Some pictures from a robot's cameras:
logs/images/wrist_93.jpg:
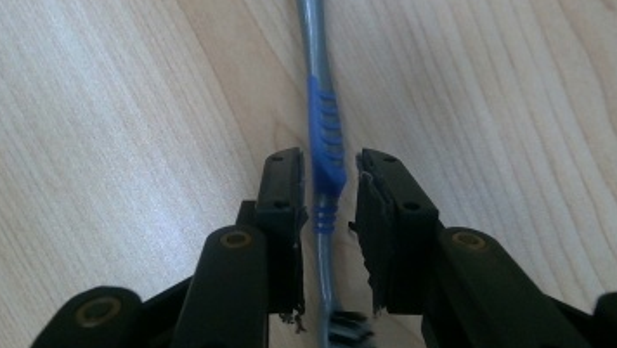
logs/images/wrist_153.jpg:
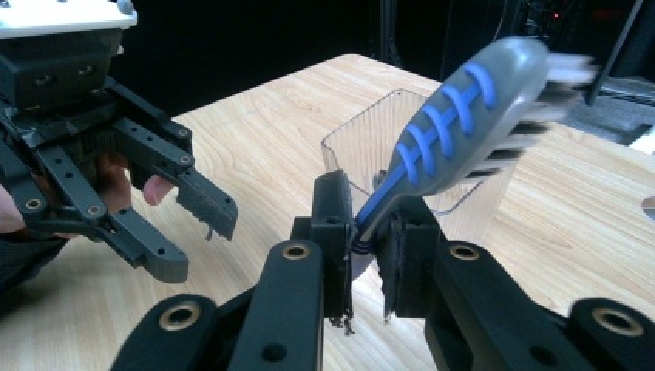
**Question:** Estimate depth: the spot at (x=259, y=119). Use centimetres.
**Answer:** 50.6

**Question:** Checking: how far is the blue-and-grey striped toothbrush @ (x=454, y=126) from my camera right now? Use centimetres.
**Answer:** 5.8

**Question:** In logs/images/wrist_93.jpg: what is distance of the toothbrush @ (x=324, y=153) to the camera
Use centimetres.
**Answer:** 9.9

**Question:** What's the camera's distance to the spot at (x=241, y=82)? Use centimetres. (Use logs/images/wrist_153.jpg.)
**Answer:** 110.6

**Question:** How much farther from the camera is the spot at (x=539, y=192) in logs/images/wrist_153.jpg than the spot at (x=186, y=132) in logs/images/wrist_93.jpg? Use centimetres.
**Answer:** 20.8

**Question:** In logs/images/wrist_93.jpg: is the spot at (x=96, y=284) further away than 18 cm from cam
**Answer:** No

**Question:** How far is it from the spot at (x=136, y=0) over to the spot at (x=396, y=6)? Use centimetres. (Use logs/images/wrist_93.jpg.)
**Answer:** 8.8

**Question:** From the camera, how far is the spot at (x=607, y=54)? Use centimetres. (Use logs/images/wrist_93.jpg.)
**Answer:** 14.2

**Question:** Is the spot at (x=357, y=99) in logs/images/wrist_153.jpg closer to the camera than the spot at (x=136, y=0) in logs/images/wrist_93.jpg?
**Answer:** No

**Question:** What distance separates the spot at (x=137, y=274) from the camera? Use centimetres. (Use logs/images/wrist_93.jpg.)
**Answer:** 12.5

